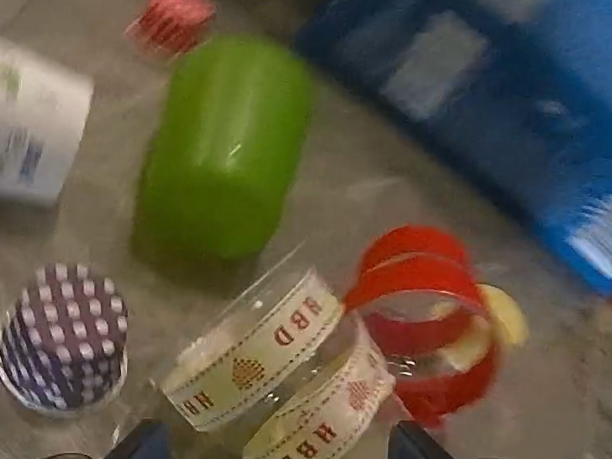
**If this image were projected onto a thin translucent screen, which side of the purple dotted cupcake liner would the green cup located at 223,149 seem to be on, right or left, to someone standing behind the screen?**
left

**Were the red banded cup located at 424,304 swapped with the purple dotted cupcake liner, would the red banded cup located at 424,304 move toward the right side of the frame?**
no

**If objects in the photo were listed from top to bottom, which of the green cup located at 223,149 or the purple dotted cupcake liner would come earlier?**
the green cup

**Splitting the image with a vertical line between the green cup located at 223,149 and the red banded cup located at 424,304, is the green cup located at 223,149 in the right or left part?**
left

